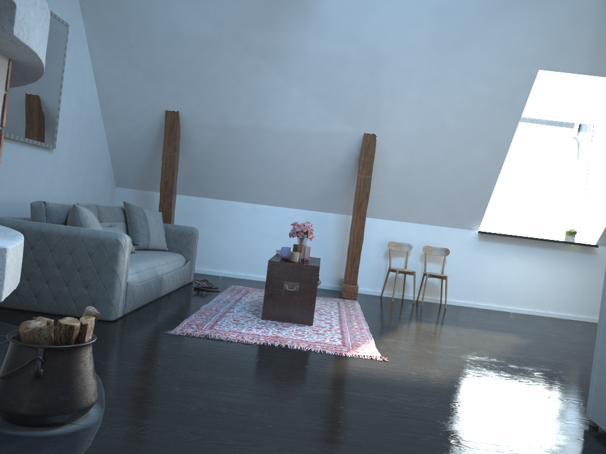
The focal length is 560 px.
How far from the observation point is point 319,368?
333cm

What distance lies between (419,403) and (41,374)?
1.80 m

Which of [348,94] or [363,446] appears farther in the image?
[348,94]

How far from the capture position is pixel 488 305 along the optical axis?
6913mm

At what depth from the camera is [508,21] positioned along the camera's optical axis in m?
5.20

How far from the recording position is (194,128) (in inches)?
250

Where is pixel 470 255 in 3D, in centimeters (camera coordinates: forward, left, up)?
(692, -208, -35)

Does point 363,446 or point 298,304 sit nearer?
point 363,446

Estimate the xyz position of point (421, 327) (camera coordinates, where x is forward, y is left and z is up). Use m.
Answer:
(5.08, -1.08, -0.92)

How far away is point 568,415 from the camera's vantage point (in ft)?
9.73

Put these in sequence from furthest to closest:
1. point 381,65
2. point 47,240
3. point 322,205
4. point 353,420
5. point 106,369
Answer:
point 322,205
point 381,65
point 47,240
point 106,369
point 353,420

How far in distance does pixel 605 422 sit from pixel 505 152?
395cm

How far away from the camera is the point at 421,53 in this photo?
549 cm

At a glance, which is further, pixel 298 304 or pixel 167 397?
pixel 298 304

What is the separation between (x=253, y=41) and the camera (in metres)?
5.59

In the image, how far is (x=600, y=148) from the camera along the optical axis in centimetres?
702

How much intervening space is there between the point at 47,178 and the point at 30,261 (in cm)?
172

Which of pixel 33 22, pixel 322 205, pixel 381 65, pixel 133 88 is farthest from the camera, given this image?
pixel 322 205

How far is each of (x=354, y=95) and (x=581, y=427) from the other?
3989mm

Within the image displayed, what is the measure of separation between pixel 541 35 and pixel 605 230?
2724mm

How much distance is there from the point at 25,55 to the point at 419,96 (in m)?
4.36

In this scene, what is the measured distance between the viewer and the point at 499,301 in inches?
272

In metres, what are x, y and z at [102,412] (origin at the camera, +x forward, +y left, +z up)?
(2.30, 0.82, -0.76)
